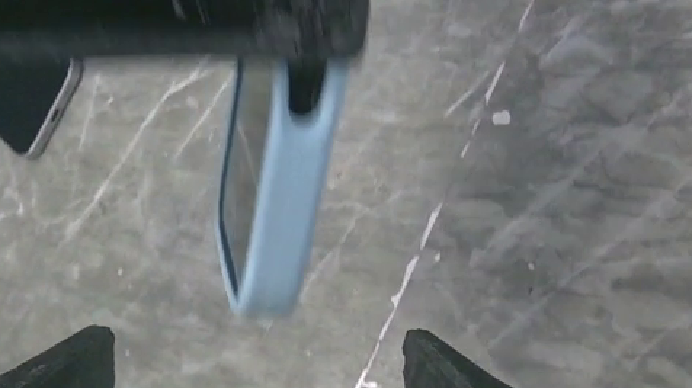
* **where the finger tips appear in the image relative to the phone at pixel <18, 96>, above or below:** below
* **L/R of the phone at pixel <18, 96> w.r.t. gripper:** left
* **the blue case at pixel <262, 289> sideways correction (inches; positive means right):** +0.1
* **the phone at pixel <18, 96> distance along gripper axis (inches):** 9.8
